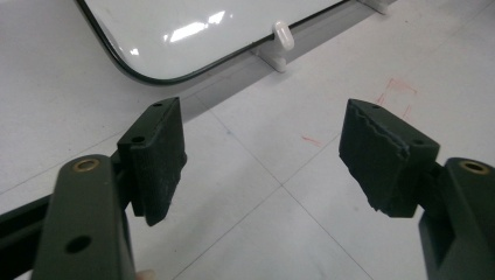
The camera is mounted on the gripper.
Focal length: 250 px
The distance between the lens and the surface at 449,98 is 0.225 m.
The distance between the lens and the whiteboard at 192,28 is 0.157 m.
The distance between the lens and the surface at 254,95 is 0.197 m.
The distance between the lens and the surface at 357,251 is 0.142 m.
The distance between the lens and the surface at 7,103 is 0.166 m.
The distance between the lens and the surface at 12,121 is 0.159 m.
